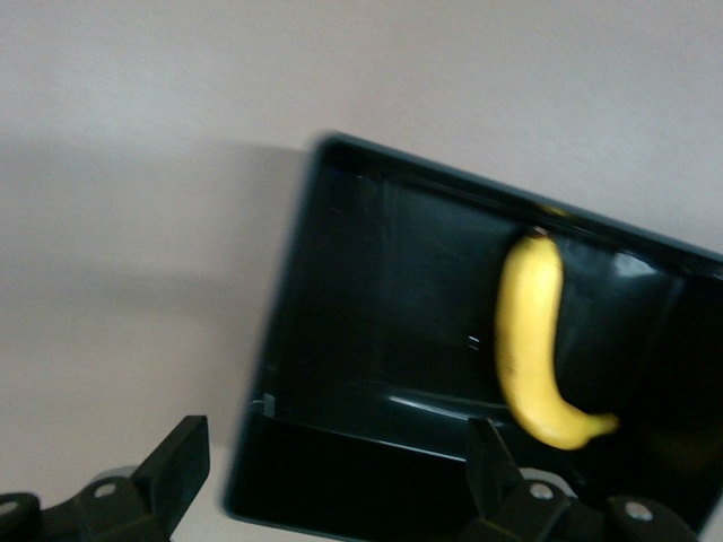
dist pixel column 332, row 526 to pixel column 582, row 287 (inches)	10.2
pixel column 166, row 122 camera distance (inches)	12.0
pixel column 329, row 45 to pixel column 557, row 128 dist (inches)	6.8
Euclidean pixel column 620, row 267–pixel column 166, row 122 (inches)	14.2
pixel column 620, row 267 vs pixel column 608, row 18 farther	pixel column 620, row 267
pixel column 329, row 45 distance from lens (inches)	11.7
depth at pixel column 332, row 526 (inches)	11.6
